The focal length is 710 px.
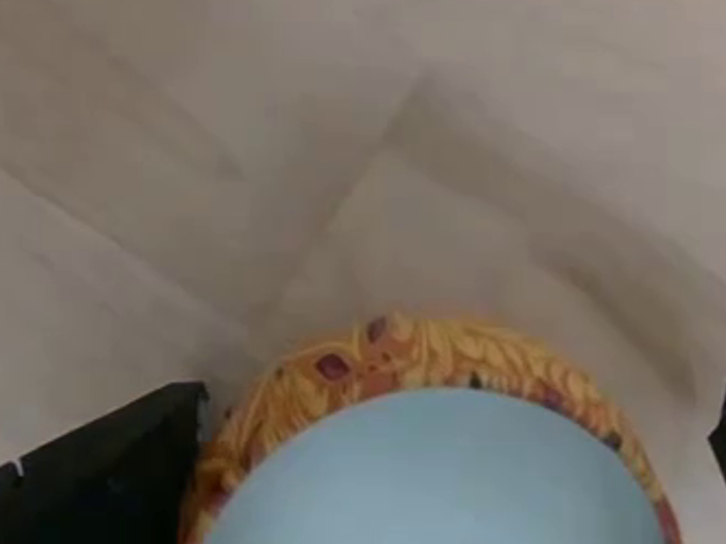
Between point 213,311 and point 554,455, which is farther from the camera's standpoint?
point 213,311

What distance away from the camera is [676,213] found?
107 mm

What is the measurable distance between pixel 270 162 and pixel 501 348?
1.67 inches

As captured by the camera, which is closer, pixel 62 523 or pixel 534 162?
pixel 62 523

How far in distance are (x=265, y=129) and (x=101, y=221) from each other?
2.7cm

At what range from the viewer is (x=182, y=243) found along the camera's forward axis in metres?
0.10

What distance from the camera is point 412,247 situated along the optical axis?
4.17 inches

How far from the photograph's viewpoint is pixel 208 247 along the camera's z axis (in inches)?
4.11

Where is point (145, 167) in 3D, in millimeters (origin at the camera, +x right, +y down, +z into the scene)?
(-31, -15, 102)

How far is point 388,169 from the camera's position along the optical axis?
0.10 meters

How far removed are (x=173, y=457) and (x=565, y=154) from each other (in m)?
0.07

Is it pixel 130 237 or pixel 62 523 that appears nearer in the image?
pixel 62 523

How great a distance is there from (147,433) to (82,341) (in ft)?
0.09

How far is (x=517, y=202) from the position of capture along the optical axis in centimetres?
10.5

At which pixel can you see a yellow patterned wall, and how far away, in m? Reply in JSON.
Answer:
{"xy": [434, 516], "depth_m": 0.086}

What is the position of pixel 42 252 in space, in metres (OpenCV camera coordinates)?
(-0.046, -0.003, 0.103)

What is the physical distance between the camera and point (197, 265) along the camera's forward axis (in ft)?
0.34

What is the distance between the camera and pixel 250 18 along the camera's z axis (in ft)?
0.32
